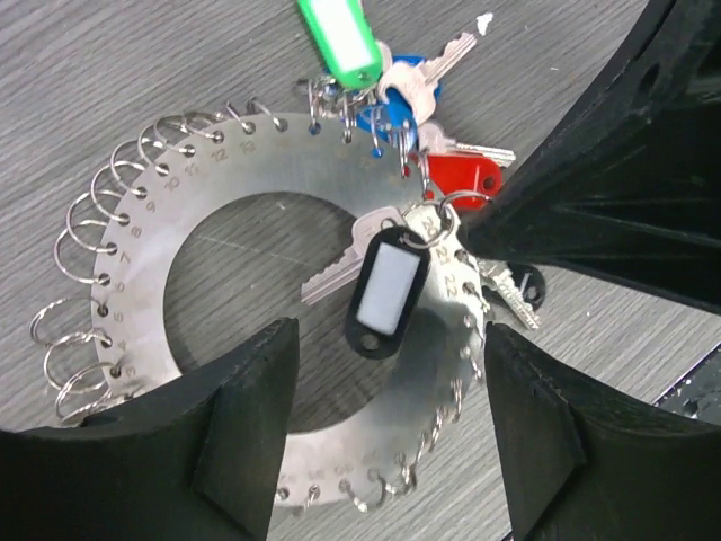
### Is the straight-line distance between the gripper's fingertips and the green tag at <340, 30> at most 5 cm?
No

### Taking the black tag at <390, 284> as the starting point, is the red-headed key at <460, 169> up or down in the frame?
Up

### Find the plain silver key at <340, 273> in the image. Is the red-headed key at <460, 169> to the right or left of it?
Right

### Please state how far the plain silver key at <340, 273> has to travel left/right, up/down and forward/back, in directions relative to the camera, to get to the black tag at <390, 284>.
Right: 2.0 cm, down: 0.4 cm, back: 3.0 cm

